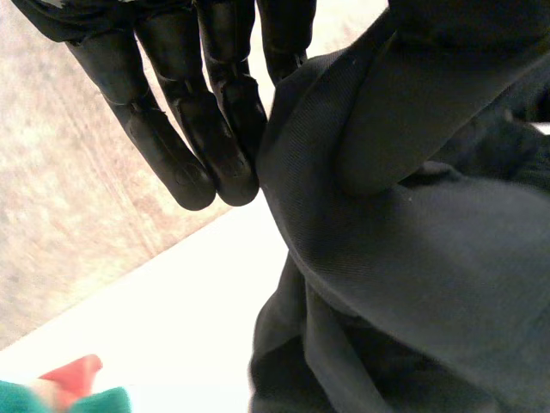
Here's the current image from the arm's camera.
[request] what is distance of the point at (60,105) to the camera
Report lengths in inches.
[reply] about 21.5 in
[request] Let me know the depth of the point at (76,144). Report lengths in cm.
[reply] about 56.8 cm
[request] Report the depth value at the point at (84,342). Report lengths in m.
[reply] about 0.519 m
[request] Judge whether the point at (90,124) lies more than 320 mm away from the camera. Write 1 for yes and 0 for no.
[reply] 1
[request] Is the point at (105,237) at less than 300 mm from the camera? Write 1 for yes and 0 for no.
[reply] 0
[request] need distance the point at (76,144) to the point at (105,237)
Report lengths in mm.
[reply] about 172 mm
